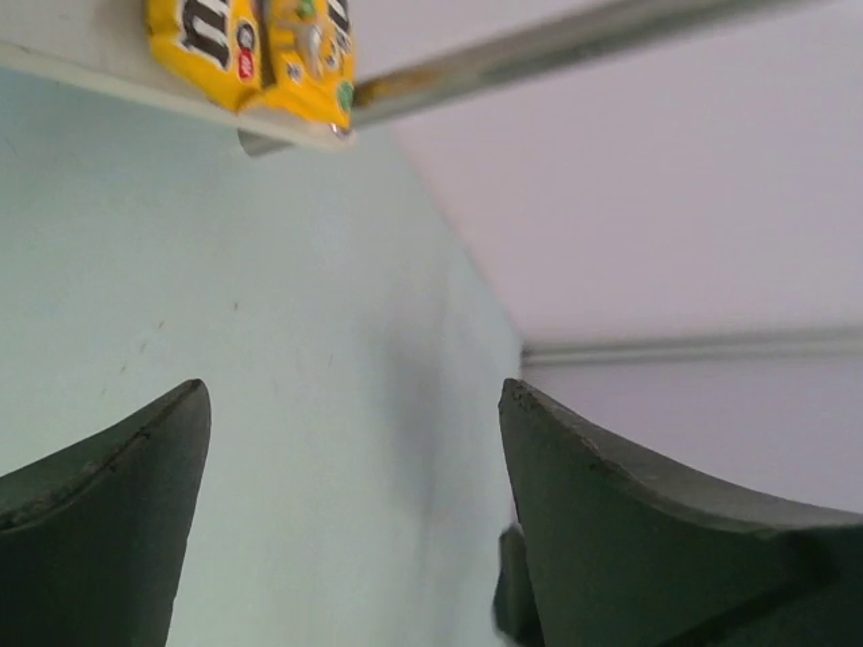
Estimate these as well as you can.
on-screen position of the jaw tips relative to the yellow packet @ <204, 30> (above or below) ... Below.
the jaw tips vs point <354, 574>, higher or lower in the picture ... Higher.
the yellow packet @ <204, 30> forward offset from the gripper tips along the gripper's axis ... 13.7 centimetres.
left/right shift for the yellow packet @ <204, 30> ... Left by 5.5 centimetres.
